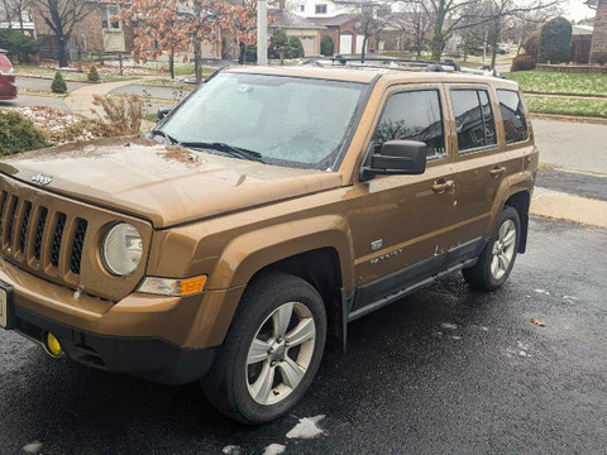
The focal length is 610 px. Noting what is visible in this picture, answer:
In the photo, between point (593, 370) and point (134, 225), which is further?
point (593, 370)

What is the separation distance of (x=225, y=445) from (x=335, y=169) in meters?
1.57

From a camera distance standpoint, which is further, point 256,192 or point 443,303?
point 443,303

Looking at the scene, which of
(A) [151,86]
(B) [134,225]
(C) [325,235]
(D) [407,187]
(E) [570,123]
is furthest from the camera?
(A) [151,86]

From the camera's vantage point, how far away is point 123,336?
2.56 metres

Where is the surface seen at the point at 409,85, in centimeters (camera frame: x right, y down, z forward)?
(69, -93, 398)

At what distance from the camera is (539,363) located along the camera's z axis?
13.8 ft

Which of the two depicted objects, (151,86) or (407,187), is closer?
(407,187)

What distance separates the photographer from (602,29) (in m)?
34.3

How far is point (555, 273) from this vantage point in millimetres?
6220

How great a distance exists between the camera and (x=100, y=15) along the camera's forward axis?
4505 centimetres

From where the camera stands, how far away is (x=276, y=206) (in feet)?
9.88

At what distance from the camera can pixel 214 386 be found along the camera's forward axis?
2919 millimetres

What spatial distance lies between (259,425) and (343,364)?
3.07 ft

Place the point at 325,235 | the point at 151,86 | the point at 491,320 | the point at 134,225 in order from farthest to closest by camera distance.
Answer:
the point at 151,86
the point at 491,320
the point at 325,235
the point at 134,225

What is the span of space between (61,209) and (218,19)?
73.1ft

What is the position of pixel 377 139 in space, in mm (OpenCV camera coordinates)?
(445, -530, 3677)

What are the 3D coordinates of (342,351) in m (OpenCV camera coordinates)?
(0.23, 0.75, 3.66)

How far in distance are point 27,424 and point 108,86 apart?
23.9 meters

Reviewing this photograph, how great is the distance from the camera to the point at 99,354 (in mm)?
2621

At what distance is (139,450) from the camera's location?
2.93 meters

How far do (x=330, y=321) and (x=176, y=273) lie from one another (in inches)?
50.0

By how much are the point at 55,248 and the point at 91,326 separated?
1.73 ft
